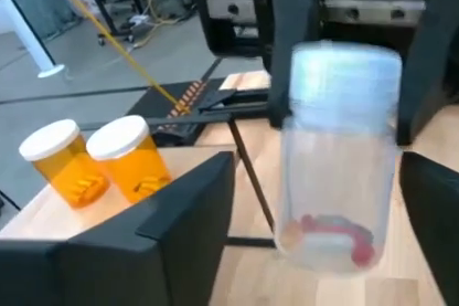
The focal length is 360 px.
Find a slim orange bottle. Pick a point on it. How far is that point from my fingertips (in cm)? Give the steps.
Where the fingertips would meet: pixel (316, 173), depth: about 11.0 cm
Slim orange bottle: pixel (53, 147), depth: about 27.9 cm
Ahead = object depth - fingertip depth = 27.9 - 11.0 = 16.9 cm
Right of the fingertips: about -19.1 cm
Down from the fingertips: about 1.0 cm
Distance = sqrt(ahead^2 + right^2 + down^2) = sqrt(16.9^2 + (-19.1)^2 + 1.0^2) = 25.5 cm
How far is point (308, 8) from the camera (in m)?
0.133
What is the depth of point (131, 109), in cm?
265.3
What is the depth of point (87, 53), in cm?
408.3
